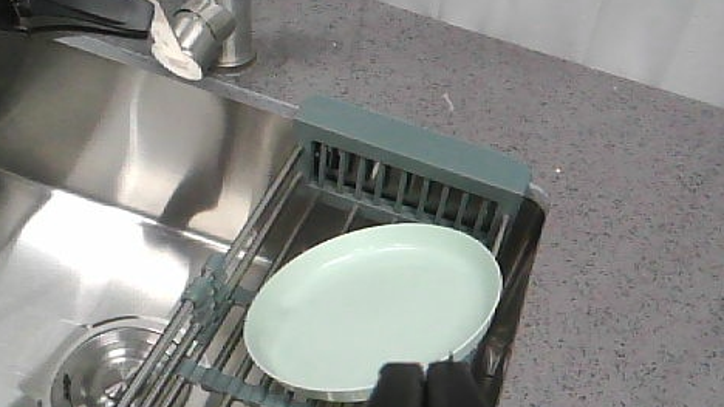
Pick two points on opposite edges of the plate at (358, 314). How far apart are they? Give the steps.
Actual size ≈ 17.9 cm
Endpoints: (253, 358), (493, 259)
Size in pixels = √((493 - 253)² + (358 - 259)²) = 260 px
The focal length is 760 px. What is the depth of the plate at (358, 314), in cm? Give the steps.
Depth = focal length × actual size / size in pixels = 760 × 17.9 / 260 = 52.3 cm
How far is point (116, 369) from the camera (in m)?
0.666
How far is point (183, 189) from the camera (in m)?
0.705
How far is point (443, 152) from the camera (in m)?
0.595
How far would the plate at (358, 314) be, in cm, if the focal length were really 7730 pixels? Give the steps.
Depth = focal length × actual size / size in pixels = 7730 × 17.9 / 260 = 532.2 cm
